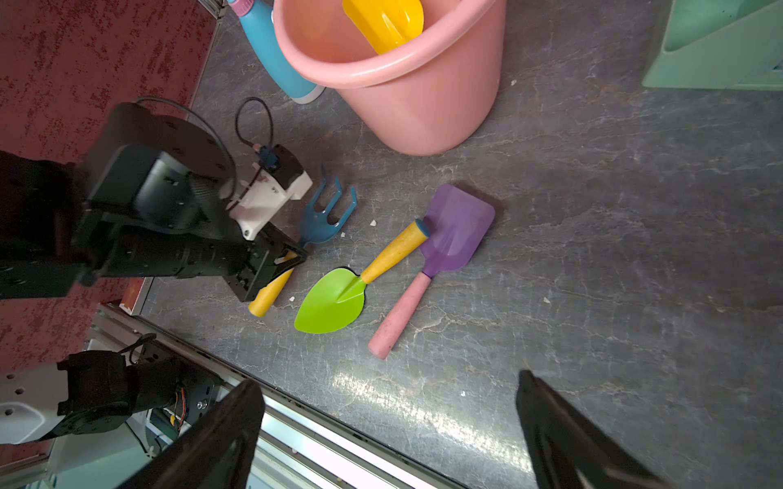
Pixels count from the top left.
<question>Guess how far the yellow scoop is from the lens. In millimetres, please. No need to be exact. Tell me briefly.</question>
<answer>The depth is 320 millimeters.</answer>
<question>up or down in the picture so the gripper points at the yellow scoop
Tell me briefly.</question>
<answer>Up, in the image.</answer>
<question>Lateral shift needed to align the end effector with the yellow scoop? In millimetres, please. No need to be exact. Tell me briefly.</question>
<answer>Best guess: 1 millimeter to the right.</answer>
